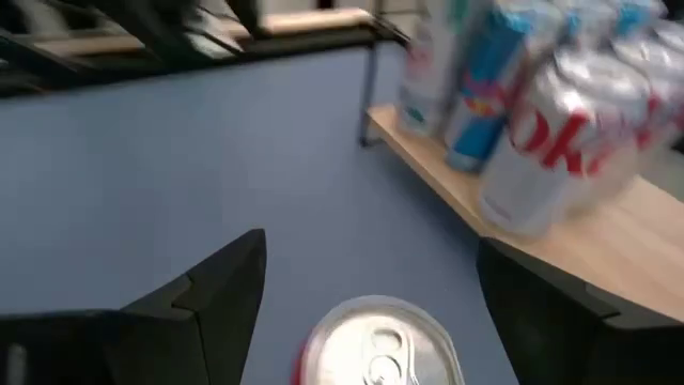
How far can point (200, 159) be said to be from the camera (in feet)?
1.292

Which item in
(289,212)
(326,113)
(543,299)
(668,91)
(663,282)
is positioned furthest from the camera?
(326,113)

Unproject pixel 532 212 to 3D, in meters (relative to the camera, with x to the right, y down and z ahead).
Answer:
(0.130, 0.013, 0.236)

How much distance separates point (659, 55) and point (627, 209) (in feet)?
0.453

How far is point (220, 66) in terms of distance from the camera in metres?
0.546

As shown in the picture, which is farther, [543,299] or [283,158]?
[283,158]

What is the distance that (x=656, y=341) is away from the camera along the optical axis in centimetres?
5.2

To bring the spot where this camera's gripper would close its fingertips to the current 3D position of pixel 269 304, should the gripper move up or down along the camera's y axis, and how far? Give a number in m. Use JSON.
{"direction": "down", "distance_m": 0.071}

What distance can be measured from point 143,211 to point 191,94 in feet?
0.704

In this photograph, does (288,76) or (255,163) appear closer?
(255,163)

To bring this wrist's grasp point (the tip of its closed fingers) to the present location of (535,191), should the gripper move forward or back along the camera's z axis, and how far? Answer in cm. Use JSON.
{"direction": "forward", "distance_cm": 11.8}

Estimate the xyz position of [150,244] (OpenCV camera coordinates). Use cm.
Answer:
(-17.5, 4.6, 31.1)

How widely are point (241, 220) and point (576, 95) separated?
290mm

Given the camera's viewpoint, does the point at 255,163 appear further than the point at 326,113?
No

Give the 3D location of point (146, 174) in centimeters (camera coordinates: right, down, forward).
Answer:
(-21.0, -2.0, 36.7)

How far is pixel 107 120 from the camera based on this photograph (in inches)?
16.80

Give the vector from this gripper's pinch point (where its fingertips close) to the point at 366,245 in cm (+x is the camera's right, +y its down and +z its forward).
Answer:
(1.2, 3.1, 22.7)

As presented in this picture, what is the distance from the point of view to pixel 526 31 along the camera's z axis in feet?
0.786

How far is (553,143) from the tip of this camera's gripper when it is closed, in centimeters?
16.3

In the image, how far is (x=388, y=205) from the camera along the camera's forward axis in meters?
0.376

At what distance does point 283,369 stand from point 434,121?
241 mm

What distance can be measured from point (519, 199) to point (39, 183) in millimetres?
438

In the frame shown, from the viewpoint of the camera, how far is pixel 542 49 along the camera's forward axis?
24.8 cm

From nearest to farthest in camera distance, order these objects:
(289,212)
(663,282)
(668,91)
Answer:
(668,91) < (663,282) < (289,212)

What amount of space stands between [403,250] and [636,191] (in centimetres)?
22.7

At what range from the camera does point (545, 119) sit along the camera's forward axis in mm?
212

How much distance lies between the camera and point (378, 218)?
0.362 meters
